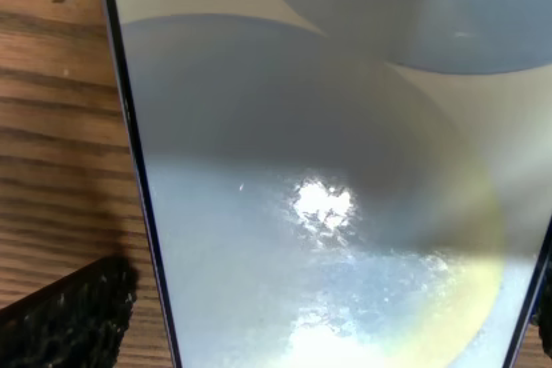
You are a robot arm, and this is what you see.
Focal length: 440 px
Gripper-frame vertical error to the phone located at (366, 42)? I need it in inches. Roughly is fine. Digits only. Positive means down.
-2
